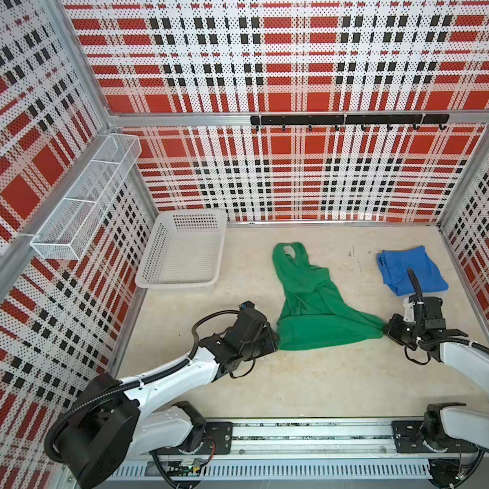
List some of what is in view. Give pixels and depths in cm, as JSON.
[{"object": "white plastic laundry basket", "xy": [183, 249], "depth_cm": 115.2}]
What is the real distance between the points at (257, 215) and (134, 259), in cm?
50.3
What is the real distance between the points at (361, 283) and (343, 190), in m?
0.376
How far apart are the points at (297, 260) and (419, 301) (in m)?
0.483
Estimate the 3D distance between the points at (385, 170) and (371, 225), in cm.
26.7
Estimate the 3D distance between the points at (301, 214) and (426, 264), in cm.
53.0
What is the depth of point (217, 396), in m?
0.828
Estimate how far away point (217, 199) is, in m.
1.203
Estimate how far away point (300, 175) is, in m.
1.117
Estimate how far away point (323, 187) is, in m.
1.167
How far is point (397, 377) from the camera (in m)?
0.852
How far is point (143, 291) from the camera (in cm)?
105.6
